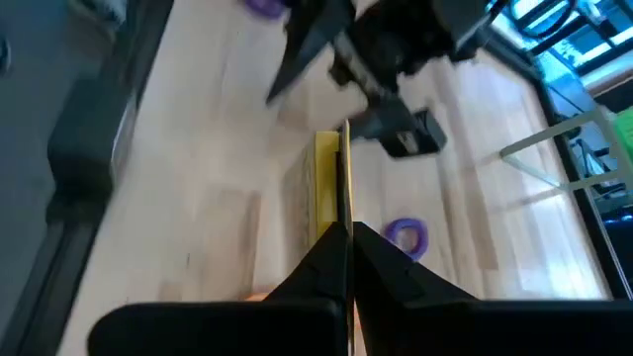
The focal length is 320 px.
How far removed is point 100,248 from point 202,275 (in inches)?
2.22

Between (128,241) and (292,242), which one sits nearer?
(128,241)

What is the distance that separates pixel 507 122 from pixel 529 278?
282 millimetres

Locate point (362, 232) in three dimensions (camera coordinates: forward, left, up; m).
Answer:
(0.094, -0.011, -0.016)

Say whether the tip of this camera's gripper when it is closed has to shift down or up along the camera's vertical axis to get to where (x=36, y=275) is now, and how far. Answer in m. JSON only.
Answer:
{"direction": "down", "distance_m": 0.029}

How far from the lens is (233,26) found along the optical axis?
282 mm

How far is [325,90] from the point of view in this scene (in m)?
0.320

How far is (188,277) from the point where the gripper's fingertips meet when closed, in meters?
0.128

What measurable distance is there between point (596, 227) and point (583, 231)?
0.84 inches

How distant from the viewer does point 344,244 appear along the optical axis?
85 mm

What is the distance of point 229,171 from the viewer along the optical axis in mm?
230

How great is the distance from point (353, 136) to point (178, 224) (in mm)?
126

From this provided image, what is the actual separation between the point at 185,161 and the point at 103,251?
7.2 centimetres

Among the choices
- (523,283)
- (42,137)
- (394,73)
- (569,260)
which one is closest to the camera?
(42,137)

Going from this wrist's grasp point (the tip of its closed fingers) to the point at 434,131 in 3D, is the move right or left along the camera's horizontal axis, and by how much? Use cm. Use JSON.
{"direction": "right", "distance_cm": 7.2}

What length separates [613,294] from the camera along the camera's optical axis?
20.72 inches

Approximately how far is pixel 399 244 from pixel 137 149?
0.228m

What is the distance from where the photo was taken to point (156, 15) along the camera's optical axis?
0.790 ft

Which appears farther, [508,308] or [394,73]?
[394,73]

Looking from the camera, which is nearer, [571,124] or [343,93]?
[343,93]

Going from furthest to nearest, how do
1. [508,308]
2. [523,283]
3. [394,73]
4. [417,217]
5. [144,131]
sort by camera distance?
[523,283] → [417,217] → [394,73] → [144,131] → [508,308]

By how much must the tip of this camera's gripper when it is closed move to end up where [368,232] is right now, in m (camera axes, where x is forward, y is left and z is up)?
(-0.015, -0.003, 0.002)

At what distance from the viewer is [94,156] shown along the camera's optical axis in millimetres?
141

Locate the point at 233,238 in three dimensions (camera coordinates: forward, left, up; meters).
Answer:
(0.213, 0.060, -0.041)

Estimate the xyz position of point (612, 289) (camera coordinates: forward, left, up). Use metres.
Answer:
(0.529, -0.485, -0.189)

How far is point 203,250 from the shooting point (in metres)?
0.200

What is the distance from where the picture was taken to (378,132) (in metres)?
0.239
